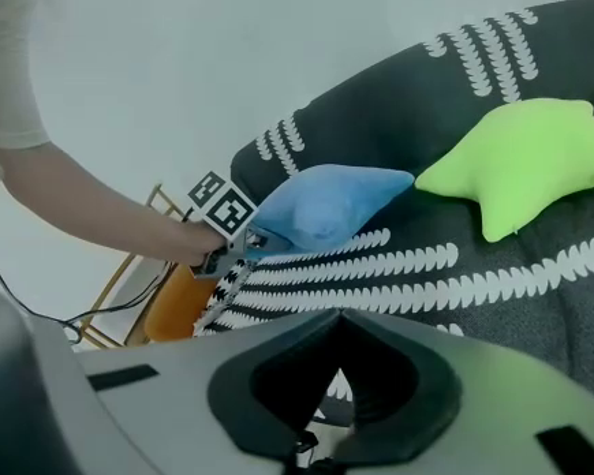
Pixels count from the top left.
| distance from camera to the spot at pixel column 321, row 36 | 40.5 cm |
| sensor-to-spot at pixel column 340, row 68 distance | 45.3 cm |
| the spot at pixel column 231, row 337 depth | 8.2 cm |
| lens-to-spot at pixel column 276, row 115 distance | 62.4 cm |
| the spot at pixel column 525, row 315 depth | 15.5 cm |
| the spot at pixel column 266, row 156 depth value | 67.3 cm |
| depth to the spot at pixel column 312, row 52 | 44.7 cm |
